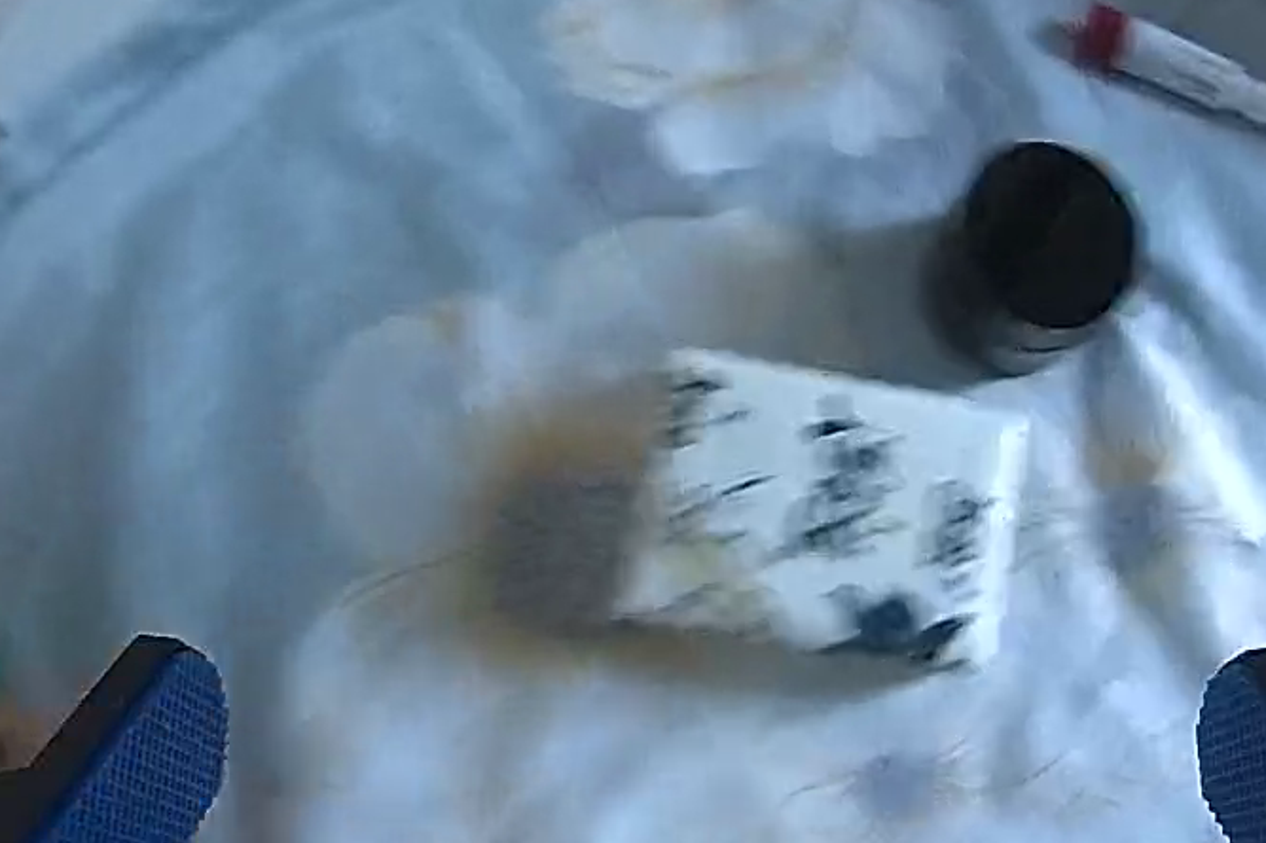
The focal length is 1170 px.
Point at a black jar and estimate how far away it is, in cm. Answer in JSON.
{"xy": [1033, 256], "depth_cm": 20.8}
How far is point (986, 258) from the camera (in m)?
0.208
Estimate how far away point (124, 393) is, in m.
0.215
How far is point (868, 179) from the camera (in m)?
0.234
